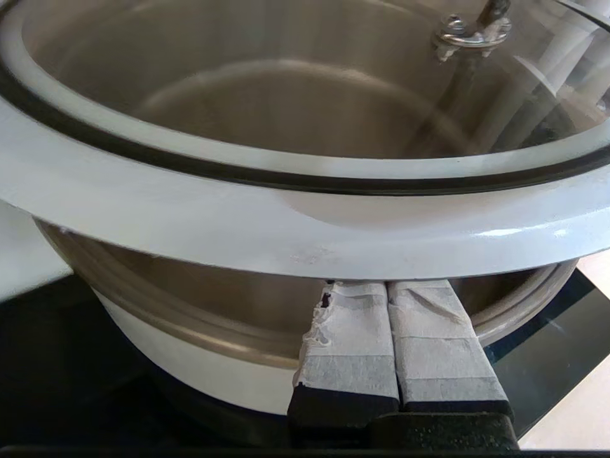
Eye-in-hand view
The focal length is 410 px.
the point at (114,336) distance from lens	0.29 m.
sensor-to-point at (609,430) distance	0.28 m.
depth to the point at (315,412)	0.07 m.
greater camera distance (the point at (540,361), the point at (447,372))	The point at (540,361).
greater camera distance (the point at (359,351), the point at (84,313))	The point at (84,313).
